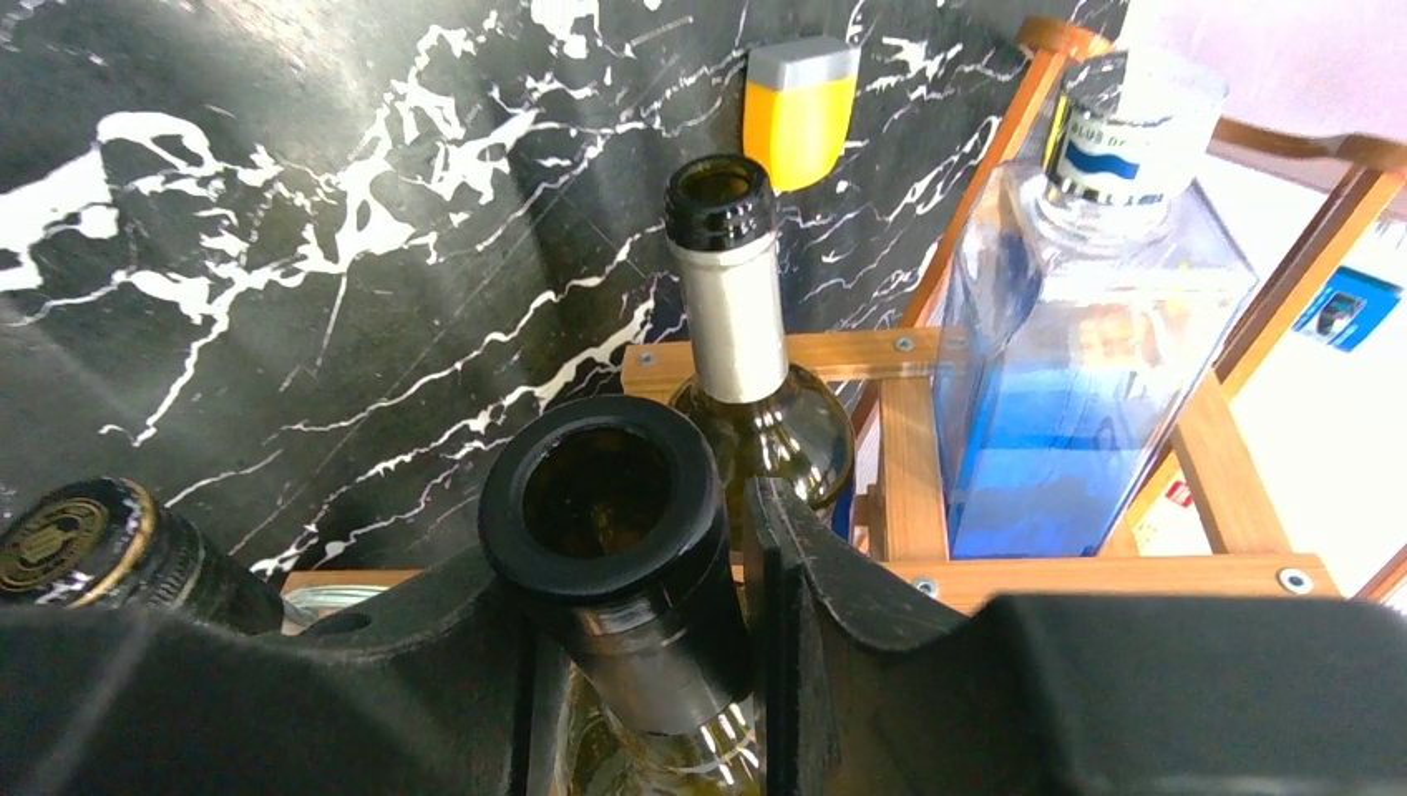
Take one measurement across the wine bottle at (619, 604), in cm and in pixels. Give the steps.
Real size ≈ 2.9 cm
Opposite edges: (535, 620), (733, 585)
Apparent size = √((733 − 535)² + (620 − 585)²) = 201 px
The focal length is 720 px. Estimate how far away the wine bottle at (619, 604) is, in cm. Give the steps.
Distance from the camera = focal length × real size / apparent size = 720 × 2.9 / 201 = 10.4 cm
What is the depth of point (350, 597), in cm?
24.1
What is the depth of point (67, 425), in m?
0.185
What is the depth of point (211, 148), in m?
0.173
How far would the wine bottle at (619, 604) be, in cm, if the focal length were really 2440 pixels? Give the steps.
Distance from the camera = focal length × real size / apparent size = 2440 × 2.9 / 201 = 35.2 cm
